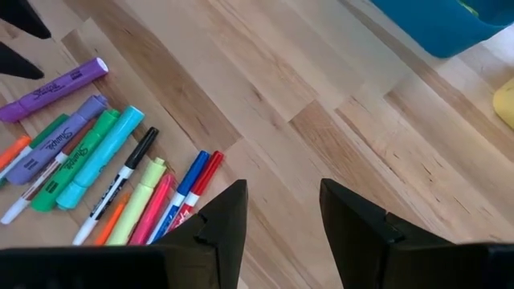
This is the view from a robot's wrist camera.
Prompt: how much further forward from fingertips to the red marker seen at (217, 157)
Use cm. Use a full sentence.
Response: The forward offset of the red marker seen at (217, 157) from the gripper's fingertips along the approach axis is 14.5 cm.

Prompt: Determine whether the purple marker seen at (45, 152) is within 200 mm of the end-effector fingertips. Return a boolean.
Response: False

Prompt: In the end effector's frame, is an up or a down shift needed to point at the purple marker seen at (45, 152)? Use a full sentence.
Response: To aim directly at the purple marker seen at (45, 152), the end effector must shift, in its own frame, down.

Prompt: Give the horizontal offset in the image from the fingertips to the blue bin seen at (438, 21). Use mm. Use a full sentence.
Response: With respect to the gripper tips, the lateral displacement of the blue bin seen at (438, 21) is 153 mm to the right.

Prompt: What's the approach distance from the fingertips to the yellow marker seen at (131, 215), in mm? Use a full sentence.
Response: The fingertips would come level with the yellow marker seen at (131, 215) after a forward move of 115 mm.

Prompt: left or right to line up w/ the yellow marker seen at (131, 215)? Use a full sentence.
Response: The lateral correction needed for the yellow marker seen at (131, 215) is to the left.

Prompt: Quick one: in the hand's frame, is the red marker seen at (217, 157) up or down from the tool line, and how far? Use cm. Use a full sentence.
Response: In the gripper frame, the vertical correction needed to align with the red marker seen at (217, 157) is 4.8 cm down.

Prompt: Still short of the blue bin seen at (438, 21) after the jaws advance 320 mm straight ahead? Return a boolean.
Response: False

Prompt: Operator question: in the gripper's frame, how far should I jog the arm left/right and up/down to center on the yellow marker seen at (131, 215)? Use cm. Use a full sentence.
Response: In the end effector's frame, pointing the fingers straight at the yellow marker seen at (131, 215) calls for a shift of 13.6 cm to the left and 9.7 cm down.

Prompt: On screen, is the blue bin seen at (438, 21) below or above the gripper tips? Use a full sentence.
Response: In the image, the blue bin seen at (438, 21) is above the gripper tips.

